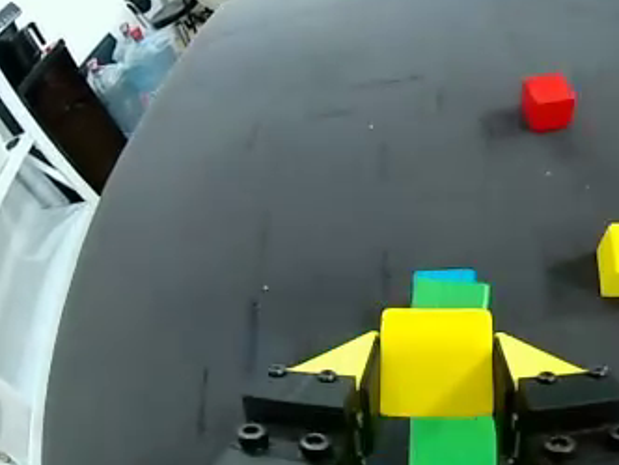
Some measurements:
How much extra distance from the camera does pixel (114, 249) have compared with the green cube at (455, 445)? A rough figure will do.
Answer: Roughly 0.21 metres.
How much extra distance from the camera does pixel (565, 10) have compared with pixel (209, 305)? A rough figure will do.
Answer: Roughly 0.05 metres.
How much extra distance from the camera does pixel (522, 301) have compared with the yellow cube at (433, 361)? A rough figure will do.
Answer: Roughly 0.09 metres.
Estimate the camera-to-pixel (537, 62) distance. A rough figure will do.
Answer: Roughly 0.28 metres.
